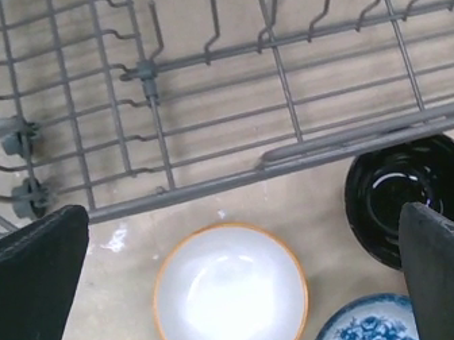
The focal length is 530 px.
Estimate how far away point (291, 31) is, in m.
0.481
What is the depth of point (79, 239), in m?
0.142
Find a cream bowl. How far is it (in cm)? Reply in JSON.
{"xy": [230, 300], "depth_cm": 42.2}
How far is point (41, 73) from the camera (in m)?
0.453
